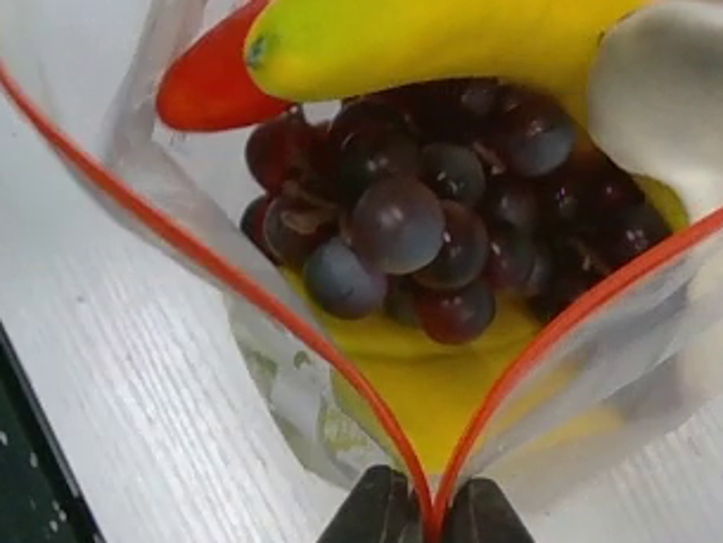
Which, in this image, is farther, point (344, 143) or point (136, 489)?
point (136, 489)

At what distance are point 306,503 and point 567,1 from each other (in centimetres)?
21.1

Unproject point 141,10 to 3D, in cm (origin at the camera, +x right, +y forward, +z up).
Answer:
(-8.2, 40.4, 9.8)

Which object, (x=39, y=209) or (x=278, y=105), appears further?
(x=39, y=209)

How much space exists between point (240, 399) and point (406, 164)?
17.5cm

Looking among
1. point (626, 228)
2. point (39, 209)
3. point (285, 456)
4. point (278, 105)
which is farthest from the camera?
point (39, 209)

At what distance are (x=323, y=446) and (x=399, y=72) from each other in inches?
7.38

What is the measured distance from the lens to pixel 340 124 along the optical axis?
230 mm

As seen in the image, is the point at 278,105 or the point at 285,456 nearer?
the point at 278,105

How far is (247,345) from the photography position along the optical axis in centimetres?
37.3

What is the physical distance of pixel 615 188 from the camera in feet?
0.79

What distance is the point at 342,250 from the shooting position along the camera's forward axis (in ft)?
0.72

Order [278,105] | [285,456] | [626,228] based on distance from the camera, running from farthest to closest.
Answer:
[285,456], [626,228], [278,105]

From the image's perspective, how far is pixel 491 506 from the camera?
117 millimetres

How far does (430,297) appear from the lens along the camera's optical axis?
0.748ft

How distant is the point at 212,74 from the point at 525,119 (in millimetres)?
68

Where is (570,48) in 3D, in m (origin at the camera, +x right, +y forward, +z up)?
(0.045, 0.222, 0.048)

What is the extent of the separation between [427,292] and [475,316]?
0.01 metres

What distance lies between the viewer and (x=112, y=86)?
0.40m

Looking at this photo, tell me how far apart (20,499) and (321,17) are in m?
0.25

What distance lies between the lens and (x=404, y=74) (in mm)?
208

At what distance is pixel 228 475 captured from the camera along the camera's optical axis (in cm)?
37.0

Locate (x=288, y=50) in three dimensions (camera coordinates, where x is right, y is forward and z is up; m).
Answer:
(-0.013, 0.199, 0.041)
